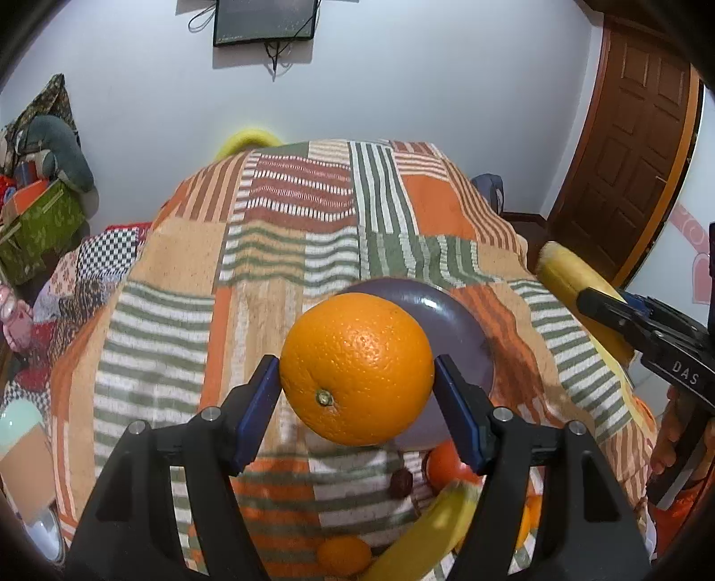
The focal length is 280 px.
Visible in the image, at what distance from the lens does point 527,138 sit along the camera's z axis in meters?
1.333

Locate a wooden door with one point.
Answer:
(635, 148)

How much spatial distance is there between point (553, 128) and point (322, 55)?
1586 millimetres

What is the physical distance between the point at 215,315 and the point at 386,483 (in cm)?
24.6

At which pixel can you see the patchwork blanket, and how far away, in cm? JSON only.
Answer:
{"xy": [277, 286], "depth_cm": 29.8}

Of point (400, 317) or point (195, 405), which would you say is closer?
point (400, 317)

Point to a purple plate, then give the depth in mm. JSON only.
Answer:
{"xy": [465, 326], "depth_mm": 290}

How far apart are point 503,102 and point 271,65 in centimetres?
123.2

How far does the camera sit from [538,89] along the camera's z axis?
1071mm

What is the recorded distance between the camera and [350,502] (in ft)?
0.541

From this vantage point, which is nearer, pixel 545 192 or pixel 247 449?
pixel 247 449

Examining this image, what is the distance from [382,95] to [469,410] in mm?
1318

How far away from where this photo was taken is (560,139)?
137.3 centimetres

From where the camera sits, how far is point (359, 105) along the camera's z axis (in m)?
1.039

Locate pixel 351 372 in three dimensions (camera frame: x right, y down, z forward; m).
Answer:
(-0.002, 0.028, 0.090)

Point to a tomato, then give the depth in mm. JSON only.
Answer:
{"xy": [447, 465], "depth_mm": 161}

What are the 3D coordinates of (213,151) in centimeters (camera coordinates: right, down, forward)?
(-64.7, -60.9, 98.9)

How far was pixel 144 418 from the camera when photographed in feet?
0.580

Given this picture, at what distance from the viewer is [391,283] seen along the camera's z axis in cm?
31.6

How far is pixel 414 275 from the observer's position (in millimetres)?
377

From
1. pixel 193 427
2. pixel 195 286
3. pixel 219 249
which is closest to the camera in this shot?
pixel 193 427
